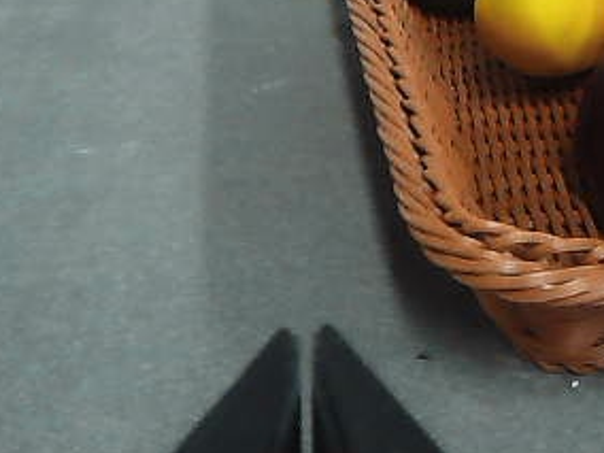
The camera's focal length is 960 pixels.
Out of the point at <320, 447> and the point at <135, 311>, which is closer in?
The point at <320, 447>, by the look of it.
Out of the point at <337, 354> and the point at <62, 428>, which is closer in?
The point at <337, 354>, by the look of it.
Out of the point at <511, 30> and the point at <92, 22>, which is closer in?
The point at <511, 30>, by the look of it.
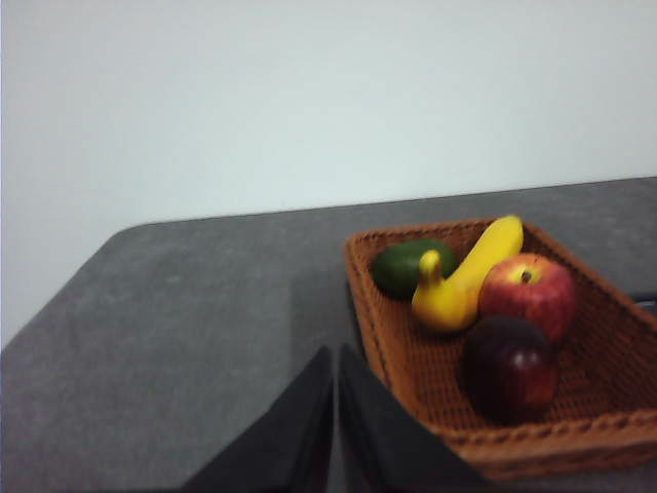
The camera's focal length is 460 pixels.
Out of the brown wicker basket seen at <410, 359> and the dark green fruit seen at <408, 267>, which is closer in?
The brown wicker basket, by the look of it.
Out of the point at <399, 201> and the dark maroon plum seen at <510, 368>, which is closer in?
The dark maroon plum seen at <510, 368>, by the look of it.
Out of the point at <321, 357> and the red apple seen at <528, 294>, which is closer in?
The point at <321, 357>, by the look of it.
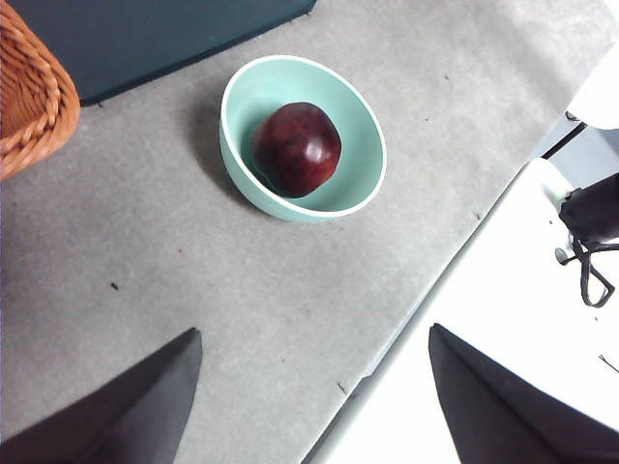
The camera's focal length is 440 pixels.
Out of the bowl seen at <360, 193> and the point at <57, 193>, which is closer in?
The point at <57, 193>, by the look of it.
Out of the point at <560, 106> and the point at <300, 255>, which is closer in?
The point at <300, 255>, by the look of it.
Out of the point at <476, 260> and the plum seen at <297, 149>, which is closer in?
The plum seen at <297, 149>, by the look of it.
